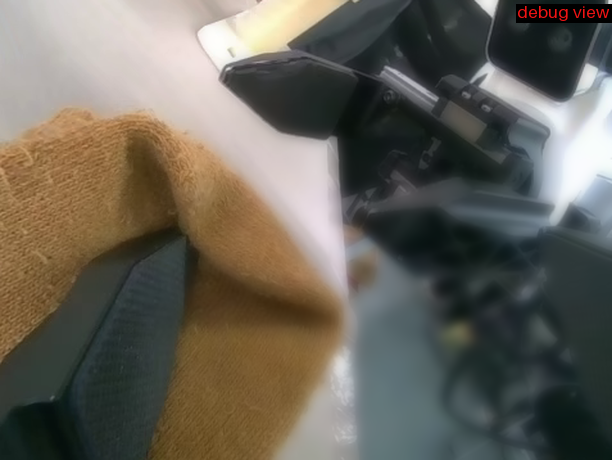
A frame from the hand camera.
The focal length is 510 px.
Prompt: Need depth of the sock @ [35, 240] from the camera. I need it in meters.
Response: About 0.086 m

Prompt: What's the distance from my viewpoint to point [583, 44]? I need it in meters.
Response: About 0.151 m

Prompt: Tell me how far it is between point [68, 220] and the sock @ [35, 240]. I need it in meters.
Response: About 0.007 m

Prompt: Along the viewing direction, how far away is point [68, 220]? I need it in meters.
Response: About 0.086 m

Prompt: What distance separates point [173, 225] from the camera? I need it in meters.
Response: About 0.098 m

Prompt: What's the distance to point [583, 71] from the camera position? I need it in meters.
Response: About 0.156 m

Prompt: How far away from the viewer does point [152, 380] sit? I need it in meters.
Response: About 0.078 m

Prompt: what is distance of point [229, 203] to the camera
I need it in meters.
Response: About 0.098 m

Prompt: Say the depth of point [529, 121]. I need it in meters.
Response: About 0.164 m

